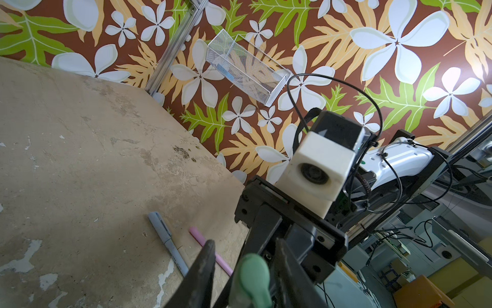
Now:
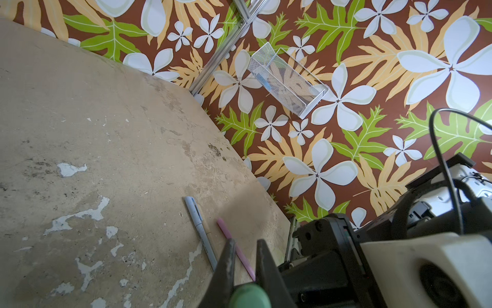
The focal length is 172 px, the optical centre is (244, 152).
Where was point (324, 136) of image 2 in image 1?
[292, 121]
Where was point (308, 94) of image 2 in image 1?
[271, 81]
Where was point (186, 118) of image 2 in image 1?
[144, 122]
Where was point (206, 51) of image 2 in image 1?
[157, 43]
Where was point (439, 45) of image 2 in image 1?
[385, 20]
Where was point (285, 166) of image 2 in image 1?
[259, 156]
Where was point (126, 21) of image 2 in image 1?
[44, 15]
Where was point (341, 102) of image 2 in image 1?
[304, 85]
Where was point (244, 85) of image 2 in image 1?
[205, 77]
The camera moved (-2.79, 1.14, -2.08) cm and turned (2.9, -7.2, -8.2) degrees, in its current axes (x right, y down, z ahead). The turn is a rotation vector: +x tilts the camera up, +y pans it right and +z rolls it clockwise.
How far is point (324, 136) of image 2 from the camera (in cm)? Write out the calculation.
Match in image 1: (292, 121)
Lens distortion: small
Corrected for the turn = (292, 121) rotated by (-2.9, 7.2, 8.2) degrees = (319, 138)
Shift in x = 319 − 324 = -5 px, too small to triangulate
Depth ≈ 67.5 cm
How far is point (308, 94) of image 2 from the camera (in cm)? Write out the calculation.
Match in image 1: (271, 81)
Lens distortion: small, but non-square pixels can throw off triangulation
Depth ≈ 68.4 cm
